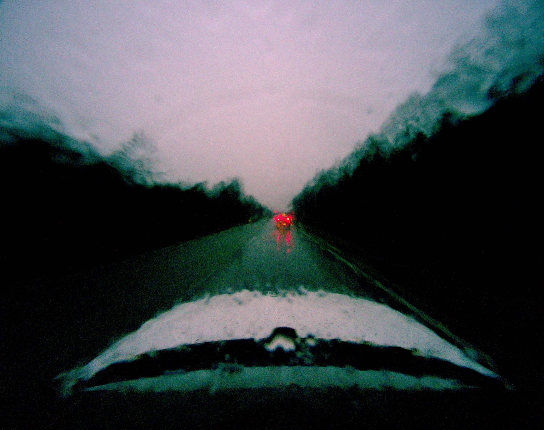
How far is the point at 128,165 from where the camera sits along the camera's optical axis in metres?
14.0

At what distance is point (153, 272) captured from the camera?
5.75m

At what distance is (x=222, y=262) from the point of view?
673cm

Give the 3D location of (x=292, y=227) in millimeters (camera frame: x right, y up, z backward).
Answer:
(1947, -1522, -23534)

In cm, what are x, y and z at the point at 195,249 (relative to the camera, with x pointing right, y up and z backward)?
(-369, -163, -934)

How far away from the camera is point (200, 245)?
1059cm

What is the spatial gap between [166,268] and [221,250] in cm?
322

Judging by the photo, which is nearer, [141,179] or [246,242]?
[246,242]

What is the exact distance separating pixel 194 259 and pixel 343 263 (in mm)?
5221

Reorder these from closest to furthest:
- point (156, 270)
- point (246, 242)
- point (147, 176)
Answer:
1. point (156, 270)
2. point (246, 242)
3. point (147, 176)

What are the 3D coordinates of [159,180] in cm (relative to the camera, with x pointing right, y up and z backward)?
(-1157, 331, -2020)

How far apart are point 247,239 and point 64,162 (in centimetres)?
983

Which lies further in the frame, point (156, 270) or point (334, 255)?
point (334, 255)

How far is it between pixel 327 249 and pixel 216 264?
4906 mm

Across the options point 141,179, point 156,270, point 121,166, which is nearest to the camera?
point 156,270

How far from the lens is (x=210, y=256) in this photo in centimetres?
767

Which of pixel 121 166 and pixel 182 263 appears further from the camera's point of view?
pixel 121 166

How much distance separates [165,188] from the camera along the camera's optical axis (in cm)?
2098

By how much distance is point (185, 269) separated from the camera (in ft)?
19.9

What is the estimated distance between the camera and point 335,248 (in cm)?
929

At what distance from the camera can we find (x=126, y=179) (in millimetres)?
13865

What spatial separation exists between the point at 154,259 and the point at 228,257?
8.52ft

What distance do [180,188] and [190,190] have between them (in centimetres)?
318
